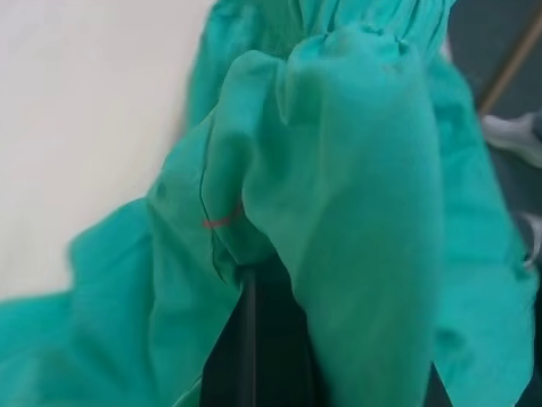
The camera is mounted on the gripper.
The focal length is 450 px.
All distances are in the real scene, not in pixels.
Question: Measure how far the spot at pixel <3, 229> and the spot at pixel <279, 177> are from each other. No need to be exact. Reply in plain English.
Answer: Roughly 0.22 m.

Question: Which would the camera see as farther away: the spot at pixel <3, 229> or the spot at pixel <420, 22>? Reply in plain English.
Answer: That would be the spot at pixel <3, 229>.

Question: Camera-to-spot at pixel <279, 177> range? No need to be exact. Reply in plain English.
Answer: 0.07 m or so.

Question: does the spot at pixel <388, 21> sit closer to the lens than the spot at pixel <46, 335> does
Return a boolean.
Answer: true

